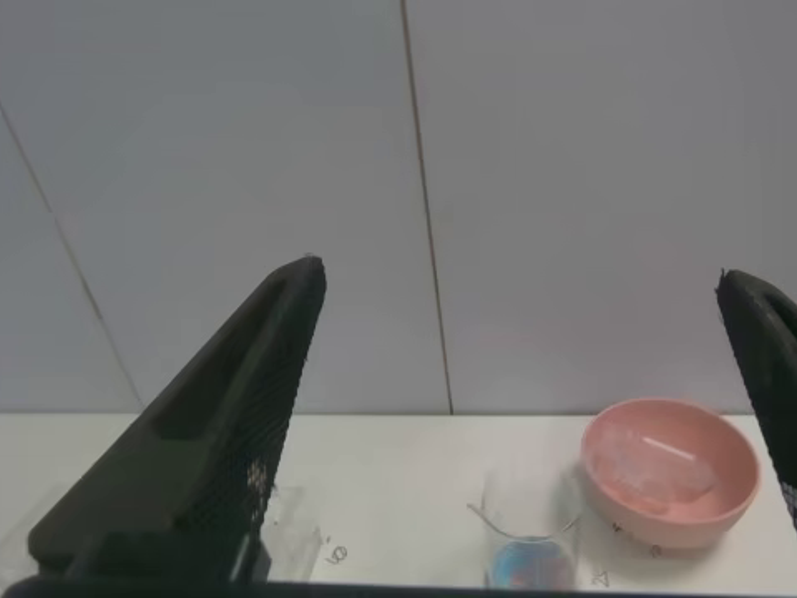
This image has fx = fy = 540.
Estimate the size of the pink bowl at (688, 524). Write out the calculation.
Physical size ≈ 14.6 cm
Edge pixels: (594, 419), (738, 518)
Size in pixels = √((738 − 594)² + (518 − 419)²) = 175 px
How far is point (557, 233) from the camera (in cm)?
52.3
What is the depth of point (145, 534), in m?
0.063
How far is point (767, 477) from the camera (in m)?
0.529
